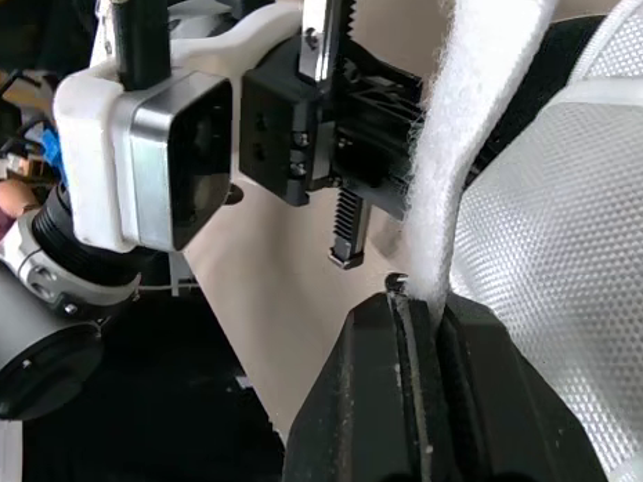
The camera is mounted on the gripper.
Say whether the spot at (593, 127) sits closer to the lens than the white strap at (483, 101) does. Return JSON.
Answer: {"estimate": false}
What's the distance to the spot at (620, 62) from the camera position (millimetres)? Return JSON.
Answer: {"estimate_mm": 117}
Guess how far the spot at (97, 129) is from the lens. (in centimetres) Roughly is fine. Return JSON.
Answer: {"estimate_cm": 14}
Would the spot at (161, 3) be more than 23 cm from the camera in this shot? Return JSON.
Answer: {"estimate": false}
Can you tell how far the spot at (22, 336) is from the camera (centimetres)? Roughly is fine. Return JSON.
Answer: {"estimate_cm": 26}
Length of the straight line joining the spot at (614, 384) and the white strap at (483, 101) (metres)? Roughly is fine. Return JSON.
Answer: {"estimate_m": 0.06}
